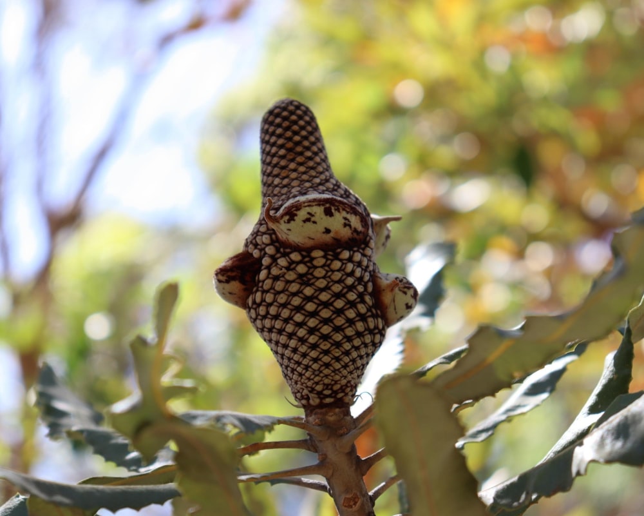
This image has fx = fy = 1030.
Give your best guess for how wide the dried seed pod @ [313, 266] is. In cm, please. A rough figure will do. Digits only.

6

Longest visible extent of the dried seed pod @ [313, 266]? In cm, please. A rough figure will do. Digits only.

11

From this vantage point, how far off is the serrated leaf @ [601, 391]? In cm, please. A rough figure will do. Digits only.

38

